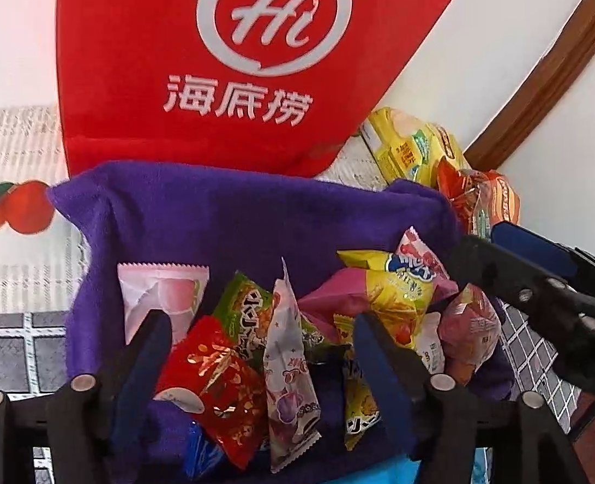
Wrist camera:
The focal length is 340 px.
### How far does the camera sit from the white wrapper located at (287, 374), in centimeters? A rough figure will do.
14

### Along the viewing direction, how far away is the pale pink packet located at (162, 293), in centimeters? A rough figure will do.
18

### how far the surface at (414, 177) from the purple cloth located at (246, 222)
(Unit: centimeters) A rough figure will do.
20

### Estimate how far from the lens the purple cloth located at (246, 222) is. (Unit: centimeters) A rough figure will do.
25

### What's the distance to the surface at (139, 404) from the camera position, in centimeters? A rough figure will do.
8

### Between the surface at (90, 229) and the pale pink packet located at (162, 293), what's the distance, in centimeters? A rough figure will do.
6

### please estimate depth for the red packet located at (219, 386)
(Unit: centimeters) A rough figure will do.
15

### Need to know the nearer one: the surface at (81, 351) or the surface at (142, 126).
surface at (81, 351)

